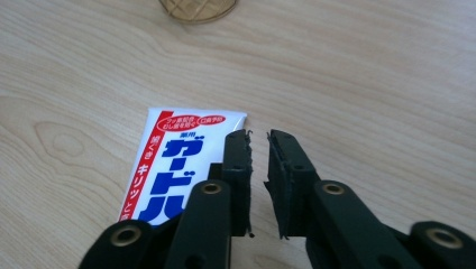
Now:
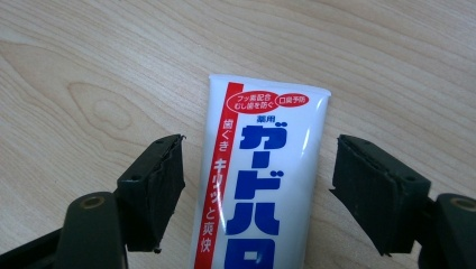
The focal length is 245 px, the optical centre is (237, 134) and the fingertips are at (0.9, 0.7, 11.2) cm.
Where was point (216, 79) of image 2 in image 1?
[153, 109]
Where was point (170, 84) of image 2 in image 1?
[119, 118]
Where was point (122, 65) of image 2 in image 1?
[83, 107]
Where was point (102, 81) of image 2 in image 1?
[64, 119]
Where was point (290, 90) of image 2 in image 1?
[211, 113]
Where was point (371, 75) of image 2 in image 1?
[282, 100]
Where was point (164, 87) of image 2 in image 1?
[114, 121]
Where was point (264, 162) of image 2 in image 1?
[180, 165]
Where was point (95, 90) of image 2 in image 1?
[57, 127]
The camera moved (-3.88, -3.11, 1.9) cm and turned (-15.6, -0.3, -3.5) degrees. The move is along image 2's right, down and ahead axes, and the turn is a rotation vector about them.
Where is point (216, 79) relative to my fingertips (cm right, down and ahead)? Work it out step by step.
Match in image 1: (153, 109)
Lens distortion: small
With the camera's turn undone = (153, 109) rotated by (15.6, 0.3, 3.5) degrees = (152, 32)
Disparity in x = 152 − 216 = -64 px
Pixels from centre = 152 − 237 = -85 px
Depth = (focal length × move right − pixels from centre × move ahead) / disparity = (245 × (-3.88) − (-85) × 1.9) / (-64) = (-950.6 − (-161.5)) / (-64) = -789.1 / (-64) = 12.3 cm
Right of the camera = (x − centre x) × depth / focal length = (216 − 237) × 12.3 / 245 = -1.1 cm
Down from the camera = (y − centre y) × depth / focal length = (79 − 134) × 12.3 / 245 = -2.8 cm
From the fingertips = (right, down, depth) − fingertips = (-1.1, -2.8, 12.3) − (0.9, 0.7, 11.2) = (-2.0, -3.5, 1.1) cm
Would the fingertips close on that exact spot? no
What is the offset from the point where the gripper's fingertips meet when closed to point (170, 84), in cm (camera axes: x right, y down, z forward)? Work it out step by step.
Match in image 1: (119, 118)
Lens distortion: small
With the camera's turn undone = (119, 118) rotated by (15.6, 0.3, 3.5) degrees = (117, 40)
Disparity in x = 117 − 170 = -53 px
Pixels from centre = 117 − 237 = -120 px
Depth = (focal length × move right − pixels from centre × move ahead) / disparity = (245 × (-3.88) − (-120) × 1.9) / (-53) = (-950.6 − (-228)) / (-53) = -722.6 / (-53) = 13.6 cm
Right of the camera = (x − centre x) × depth / focal length = (170 − 237) × 13.6 / 245 = -3.7 cm
Down from the camera = (y − centre y) × depth / focal length = (84 − 134) × 13.6 / 245 = -2.8 cm
From the fingertips = (right, down, depth) − fingertips = (-3.7, -2.8, 13.6) − (0.9, 0.7, 11.2) = (-4.6, -3.5, 2.4) cm
Would the fingertips close on that exact spot? no
